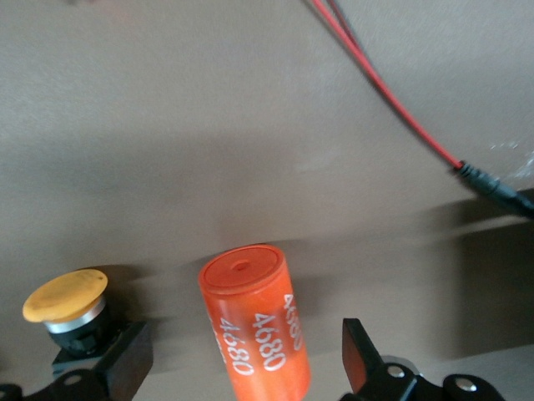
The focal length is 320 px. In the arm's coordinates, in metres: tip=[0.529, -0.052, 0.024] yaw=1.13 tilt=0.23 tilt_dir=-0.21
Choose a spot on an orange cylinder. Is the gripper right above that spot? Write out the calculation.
Orange cylinder: pixel (254, 321)
Where the gripper would land: (249, 326)
Gap right in the image ≈ 0.004 m
Gap up in the image ≈ 0.011 m
Image right, in the arm's axes = (cos(yaw), sin(yaw)) = (cos(1.13), sin(1.13)) = (0.427, 0.904)
Image up, in the arm's axes = (-sin(yaw), cos(yaw)) = (-0.904, 0.427)
Move = gap right × image right + gap up × image up = 0.004 × (0.427, 0.904) + 0.011 × (-0.904, 0.427) = (-0.008, 0.008) m
Goal = tip + move = (0.529, -0.052) + (-0.008, 0.008) = (0.521, -0.044) m
Distance to move = √((-0.008)² + 0.008²) = 0.011 m
Lined up (within 0.02 m)? 0.011 < 0.02, so yes
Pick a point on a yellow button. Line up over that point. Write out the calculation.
Yellow button: pixel (71, 305)
Where the gripper would land: (249, 326)
Gap right in the image ≈ -0.088 m
Gap up in the image ≈ 0.014 m
Image right, in the arm's axes = (cos(yaw), sin(yaw)) = (cos(1.13), sin(1.13)) = (0.427, 0.904)
Image up, in the arm's axes = (-sin(yaw), cos(yaw)) = (-0.904, 0.427)
Move = gap right × image right + gap up × image up = -0.088 × (0.427, 0.904) + 0.014 × (-0.904, 0.427) = (-0.050, -0.074) m
Goal = tip + move = (0.529, -0.052) + (-0.050, -0.074) = (0.479, -0.126) m
Distance to move = √((-0.050)² + (-0.074)²) = 0.089 m
Lined up before moving (within 0.02 m)? 0.089 ≥ 0.02, so no
